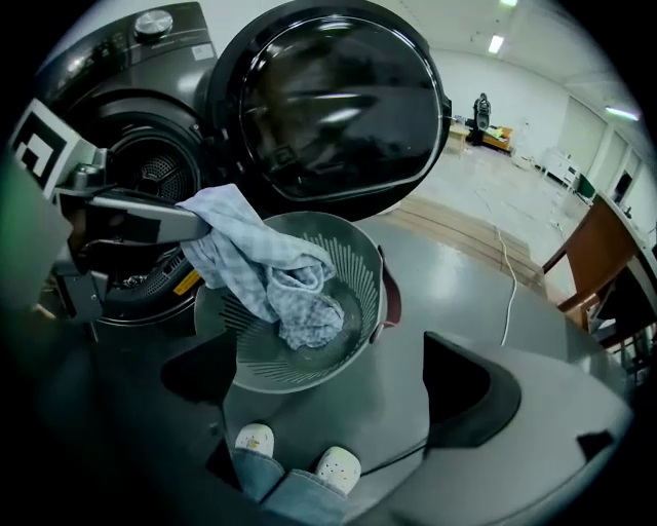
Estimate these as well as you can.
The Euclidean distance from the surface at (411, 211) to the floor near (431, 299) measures 66.4 cm.
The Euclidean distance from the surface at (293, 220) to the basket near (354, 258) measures 16.6 cm.
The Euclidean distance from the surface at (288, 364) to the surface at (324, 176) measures 46.2 cm.
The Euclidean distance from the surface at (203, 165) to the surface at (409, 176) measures 41.6 cm.
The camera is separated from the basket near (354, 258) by 33.7 cm.
